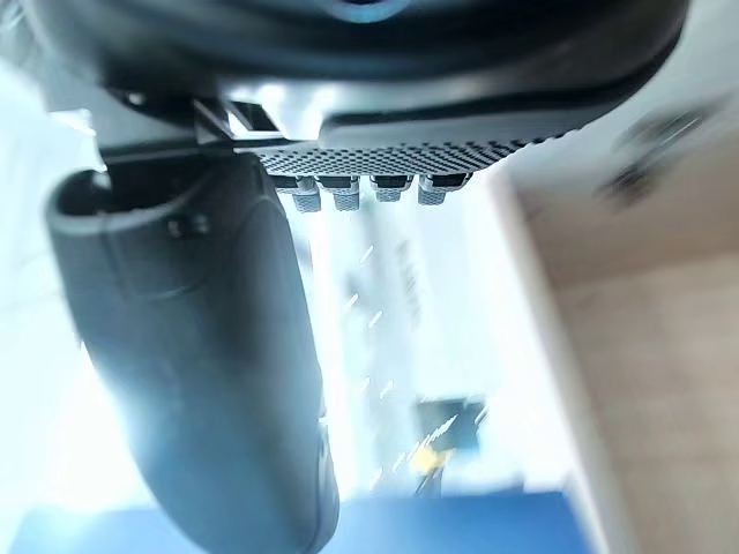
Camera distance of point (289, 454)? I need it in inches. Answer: 2.8 inches
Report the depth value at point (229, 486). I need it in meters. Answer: 0.067 meters
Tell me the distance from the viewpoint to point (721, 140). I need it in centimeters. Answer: 23.3 centimeters
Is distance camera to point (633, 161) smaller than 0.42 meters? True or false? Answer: true
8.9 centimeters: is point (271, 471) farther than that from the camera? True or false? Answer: false
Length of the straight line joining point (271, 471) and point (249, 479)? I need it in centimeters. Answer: 0.4 centimeters
